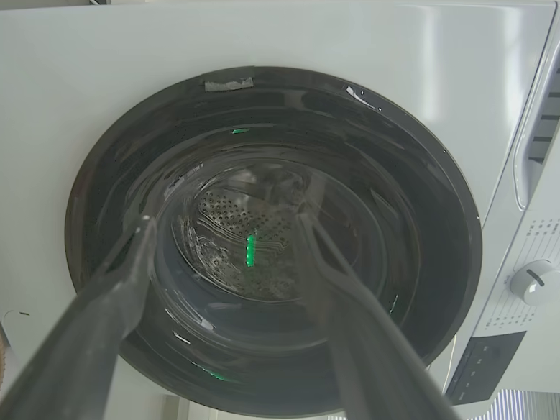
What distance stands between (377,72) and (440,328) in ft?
1.010

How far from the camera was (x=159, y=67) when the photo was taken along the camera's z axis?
0.367 metres

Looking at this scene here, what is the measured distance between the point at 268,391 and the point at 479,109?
1.467 feet

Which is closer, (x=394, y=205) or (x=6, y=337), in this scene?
(x=394, y=205)

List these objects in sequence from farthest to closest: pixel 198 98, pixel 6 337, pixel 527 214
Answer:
pixel 6 337 > pixel 527 214 > pixel 198 98

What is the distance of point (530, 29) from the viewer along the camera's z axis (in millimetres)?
354

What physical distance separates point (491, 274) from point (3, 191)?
2.159 ft

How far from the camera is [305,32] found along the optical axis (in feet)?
1.154

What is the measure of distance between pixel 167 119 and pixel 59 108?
0.489 feet

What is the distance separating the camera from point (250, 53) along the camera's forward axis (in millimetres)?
358

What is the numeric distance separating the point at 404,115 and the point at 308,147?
9.8 centimetres

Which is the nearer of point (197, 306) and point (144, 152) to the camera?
point (144, 152)

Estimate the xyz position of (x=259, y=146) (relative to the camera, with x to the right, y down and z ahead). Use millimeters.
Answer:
(-23, -71, 394)

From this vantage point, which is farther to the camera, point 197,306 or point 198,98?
point 197,306

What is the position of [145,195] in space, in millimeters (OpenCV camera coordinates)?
(-165, -19, 418)

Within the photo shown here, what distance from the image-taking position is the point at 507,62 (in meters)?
0.366

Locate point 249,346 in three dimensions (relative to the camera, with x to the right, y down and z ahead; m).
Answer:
(-0.046, 0.204, 0.534)

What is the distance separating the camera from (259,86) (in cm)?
34.9

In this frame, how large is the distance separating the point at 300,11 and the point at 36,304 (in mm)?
568

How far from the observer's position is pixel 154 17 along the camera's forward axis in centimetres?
34.8

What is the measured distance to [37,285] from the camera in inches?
20.01

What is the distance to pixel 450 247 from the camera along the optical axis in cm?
41.3

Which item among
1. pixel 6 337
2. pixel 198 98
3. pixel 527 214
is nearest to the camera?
pixel 198 98
